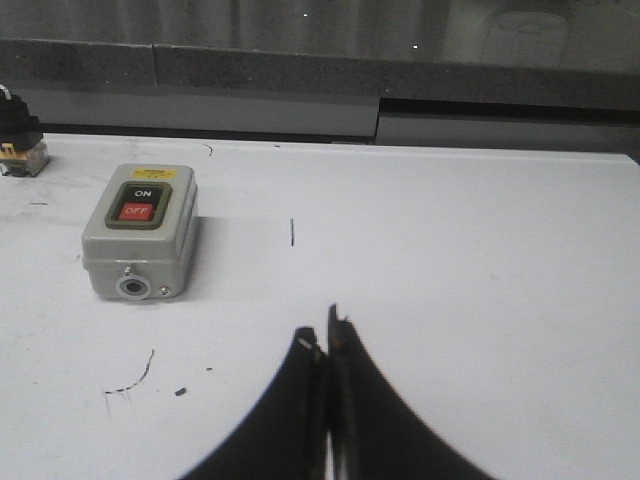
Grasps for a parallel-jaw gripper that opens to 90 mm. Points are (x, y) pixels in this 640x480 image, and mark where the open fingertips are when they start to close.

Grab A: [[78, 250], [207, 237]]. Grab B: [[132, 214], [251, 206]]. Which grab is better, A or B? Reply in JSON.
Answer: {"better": "A", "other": "finger_hits_object"}

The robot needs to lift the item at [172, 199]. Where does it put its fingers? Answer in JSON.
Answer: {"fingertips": [[77, 243], [211, 233]]}

